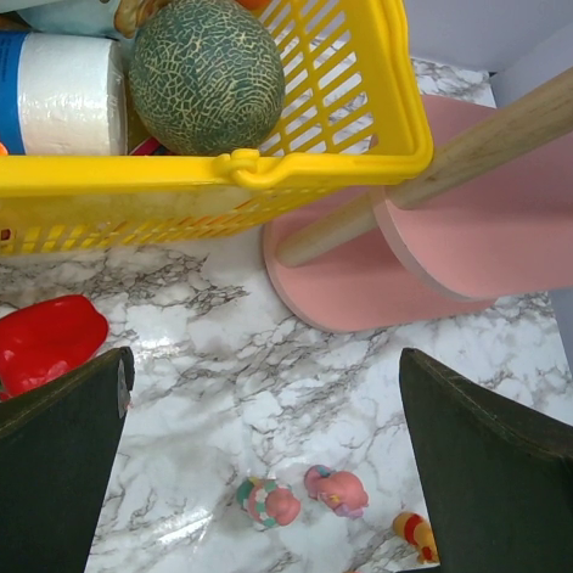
(1) Would a 5 cm advance of the TCP along its approach vector fall short of the small pink toy @ (338, 489)? Reply YES or NO.
Solution: YES
(2) Need the left-right offset of the small pink toy @ (338, 489) wrt the fingertips. [cm]
Solution: right: 5.8
(3) Robot, is the red pepper under 18 cm from your finger tips? Reply YES or NO.
Solution: NO
